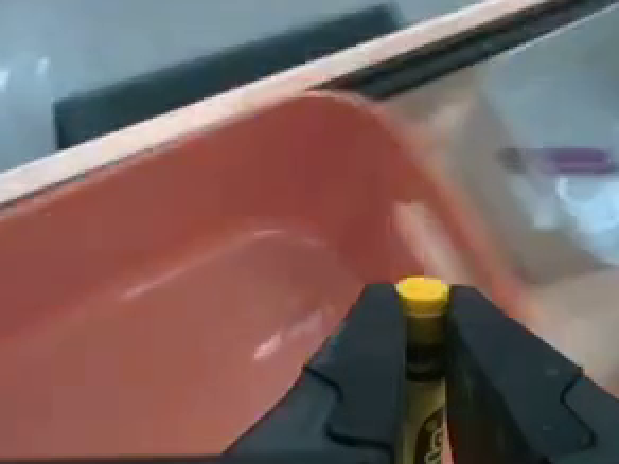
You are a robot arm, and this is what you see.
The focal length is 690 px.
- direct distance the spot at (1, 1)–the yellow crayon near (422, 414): 1422 mm
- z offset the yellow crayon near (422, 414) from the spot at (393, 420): 29 mm
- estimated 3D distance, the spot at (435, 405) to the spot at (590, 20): 393 mm
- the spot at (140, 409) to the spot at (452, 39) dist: 304 mm
